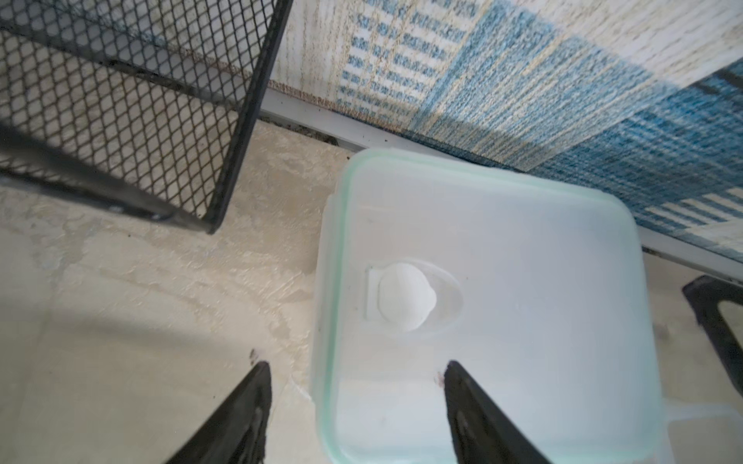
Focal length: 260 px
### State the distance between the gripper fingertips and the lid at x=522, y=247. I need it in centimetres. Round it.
The lid at x=522, y=247 is 10 centimetres away.

